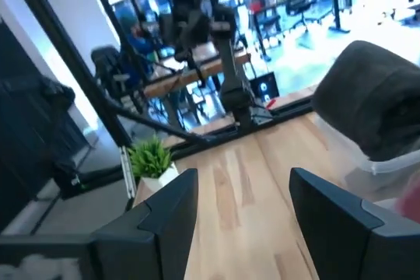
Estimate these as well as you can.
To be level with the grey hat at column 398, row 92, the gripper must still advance 0.27 m.
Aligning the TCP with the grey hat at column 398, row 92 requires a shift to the right.
